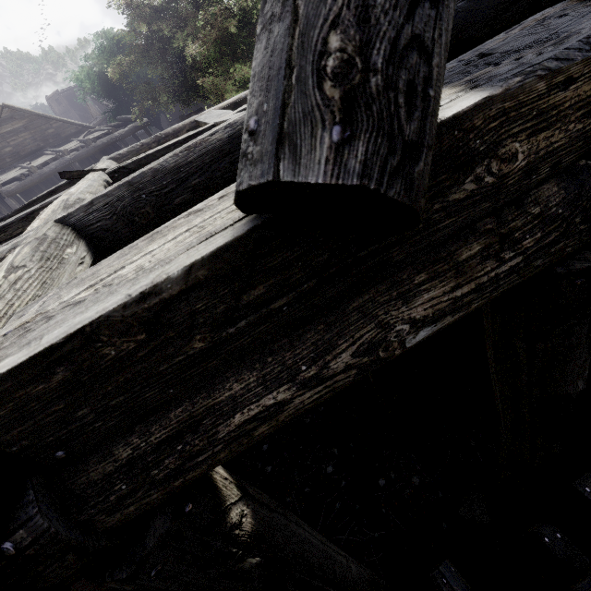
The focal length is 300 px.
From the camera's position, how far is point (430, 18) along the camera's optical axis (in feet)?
1.81

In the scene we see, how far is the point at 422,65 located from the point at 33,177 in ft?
83.2

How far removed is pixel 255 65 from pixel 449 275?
0.84m

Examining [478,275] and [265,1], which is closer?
[265,1]

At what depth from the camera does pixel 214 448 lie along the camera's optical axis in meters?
1.00

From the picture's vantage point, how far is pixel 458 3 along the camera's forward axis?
2.39 meters

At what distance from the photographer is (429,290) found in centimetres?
102

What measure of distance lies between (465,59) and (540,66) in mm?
421

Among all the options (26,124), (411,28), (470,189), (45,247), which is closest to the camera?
(411,28)

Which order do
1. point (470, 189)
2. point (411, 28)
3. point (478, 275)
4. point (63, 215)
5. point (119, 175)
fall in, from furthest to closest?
point (119, 175) > point (63, 215) > point (478, 275) > point (470, 189) > point (411, 28)

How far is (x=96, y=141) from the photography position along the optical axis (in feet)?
69.4

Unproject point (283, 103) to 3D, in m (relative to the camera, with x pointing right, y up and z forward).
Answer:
(-0.02, 0.34, 0.52)

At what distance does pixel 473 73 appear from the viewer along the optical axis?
1.00 m

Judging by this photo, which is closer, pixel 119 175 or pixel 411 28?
pixel 411 28

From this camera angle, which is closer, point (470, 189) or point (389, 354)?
point (470, 189)

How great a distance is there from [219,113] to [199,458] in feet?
17.4

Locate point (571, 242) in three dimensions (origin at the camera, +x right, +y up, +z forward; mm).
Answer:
(1049, 202, 1125)

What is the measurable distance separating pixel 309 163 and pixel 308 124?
7 centimetres

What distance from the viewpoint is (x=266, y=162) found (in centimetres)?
54

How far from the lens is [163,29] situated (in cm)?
1667

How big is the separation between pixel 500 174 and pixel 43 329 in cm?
144

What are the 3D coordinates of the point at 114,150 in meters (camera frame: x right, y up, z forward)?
(-14.63, 11.79, 23.95)

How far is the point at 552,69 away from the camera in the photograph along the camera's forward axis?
83 cm
